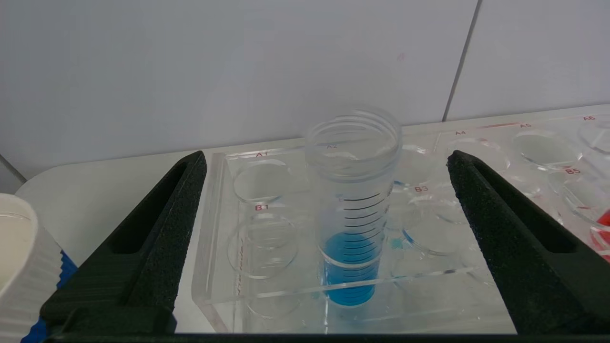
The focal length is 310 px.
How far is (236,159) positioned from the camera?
10.41 inches

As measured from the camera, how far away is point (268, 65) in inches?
9.60

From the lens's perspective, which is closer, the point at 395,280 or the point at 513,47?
the point at 395,280

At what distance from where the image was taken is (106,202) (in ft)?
0.883

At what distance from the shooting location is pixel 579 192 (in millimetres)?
245

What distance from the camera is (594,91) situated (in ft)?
1.005

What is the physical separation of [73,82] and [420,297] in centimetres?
30.1

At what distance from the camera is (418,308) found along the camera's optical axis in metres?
0.184

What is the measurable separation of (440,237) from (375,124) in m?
0.116

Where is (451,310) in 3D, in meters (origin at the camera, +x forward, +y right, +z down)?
(0.183, 0.090, 0.085)

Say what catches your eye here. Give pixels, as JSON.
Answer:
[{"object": "upright blue tube", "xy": [354, 205]}]

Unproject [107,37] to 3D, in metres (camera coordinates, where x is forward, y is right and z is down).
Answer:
(0.221, -0.141, -0.096)

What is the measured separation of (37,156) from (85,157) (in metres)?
0.040

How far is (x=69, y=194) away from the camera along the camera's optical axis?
0.275m

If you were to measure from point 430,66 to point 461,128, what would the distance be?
0.230 ft

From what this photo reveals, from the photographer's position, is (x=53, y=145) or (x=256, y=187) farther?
(x=53, y=145)

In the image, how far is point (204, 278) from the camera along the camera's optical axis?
0.693ft
